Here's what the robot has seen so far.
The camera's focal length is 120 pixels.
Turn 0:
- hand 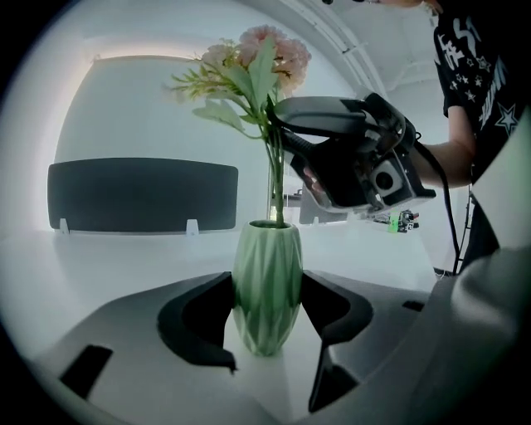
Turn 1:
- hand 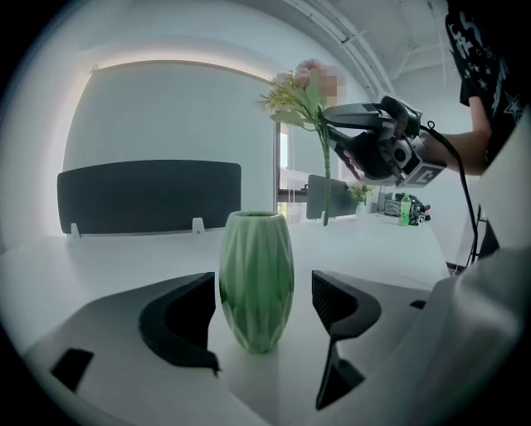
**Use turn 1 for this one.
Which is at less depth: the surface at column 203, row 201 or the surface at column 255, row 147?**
The surface at column 203, row 201.

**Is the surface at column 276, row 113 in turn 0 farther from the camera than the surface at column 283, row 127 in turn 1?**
No.

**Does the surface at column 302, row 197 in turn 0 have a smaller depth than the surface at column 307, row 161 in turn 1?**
Yes.

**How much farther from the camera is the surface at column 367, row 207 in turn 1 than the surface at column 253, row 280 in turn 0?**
1149 millimetres.

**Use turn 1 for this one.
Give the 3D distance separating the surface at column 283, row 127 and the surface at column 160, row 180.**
Approximately 879 millimetres.

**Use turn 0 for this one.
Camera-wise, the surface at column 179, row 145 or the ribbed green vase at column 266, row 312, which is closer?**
The ribbed green vase at column 266, row 312.

